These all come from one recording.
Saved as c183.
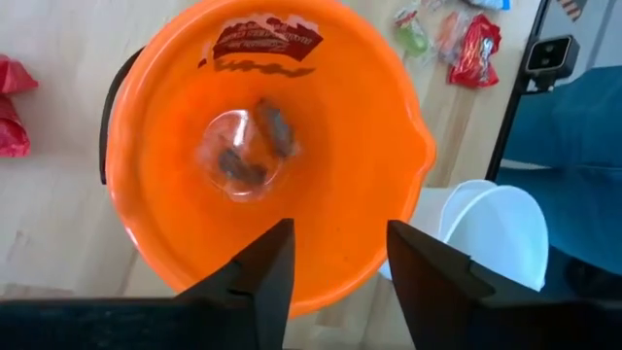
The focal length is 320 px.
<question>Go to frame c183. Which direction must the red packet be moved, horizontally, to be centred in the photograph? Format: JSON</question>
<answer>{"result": "right"}</answer>
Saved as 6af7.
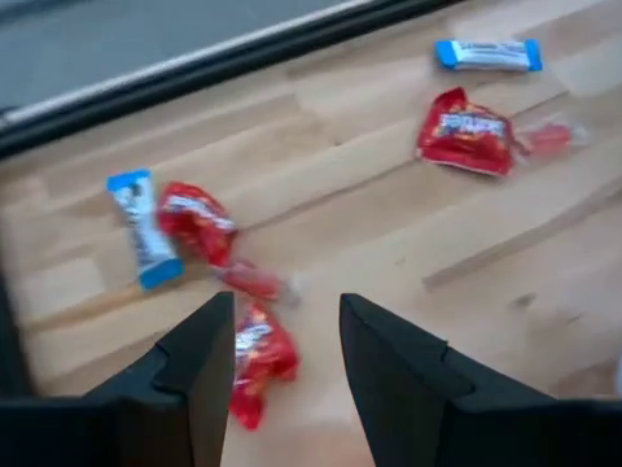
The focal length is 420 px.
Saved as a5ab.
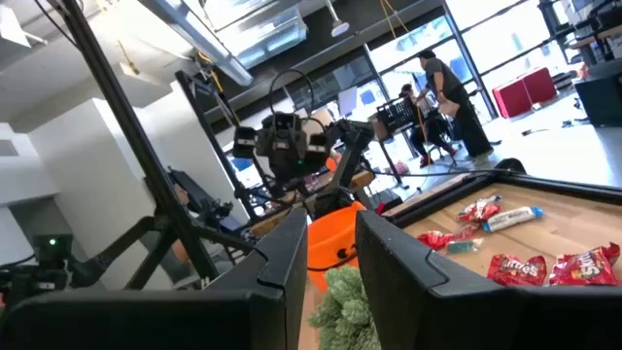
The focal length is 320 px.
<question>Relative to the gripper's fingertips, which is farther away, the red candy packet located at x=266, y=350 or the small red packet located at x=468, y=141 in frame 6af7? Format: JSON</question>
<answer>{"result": "small red packet"}</answer>
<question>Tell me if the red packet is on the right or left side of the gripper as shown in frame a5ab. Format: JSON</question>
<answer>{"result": "right"}</answer>
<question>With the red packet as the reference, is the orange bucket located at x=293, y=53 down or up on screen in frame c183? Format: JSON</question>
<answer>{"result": "up"}</answer>
